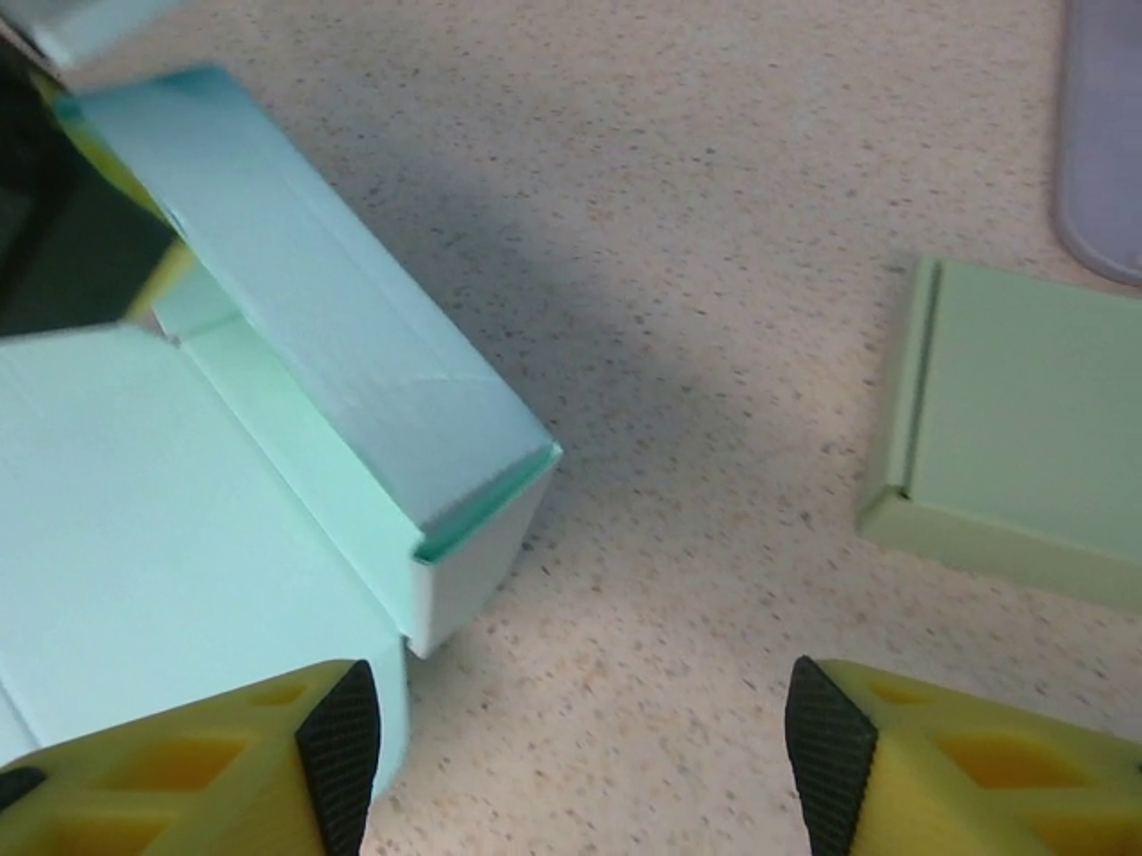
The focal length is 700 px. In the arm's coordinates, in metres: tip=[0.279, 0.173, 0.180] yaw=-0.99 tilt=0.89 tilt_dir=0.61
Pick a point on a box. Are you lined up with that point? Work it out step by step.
Box: at (1005, 468)
Spot straight below the gripper: (605, 731)
Gap right in the picture ≈ 0.139 m
Gap up in the picture ≈ 0.079 m
Picture right, in the arm's axes = (cos(yaw), sin(yaw)) = (cos(-0.99), sin(-0.99)) = (0.549, -0.836)
Picture up, in the arm's axes = (-sin(yaw), cos(yaw)) = (0.836, 0.549)
Move = gap right × picture right + gap up × picture up = 0.139 × (0.549, -0.836) + 0.079 × (0.836, 0.549) = (0.142, -0.073) m
New position = tip + move = (0.279, 0.173) + (0.142, -0.073) = (0.421, 0.100) m
Length of the move = √(0.142² + (-0.073)²) = 0.160 m
Lined up (within 0.02 m)? 0.160 ≥ 0.02, so no
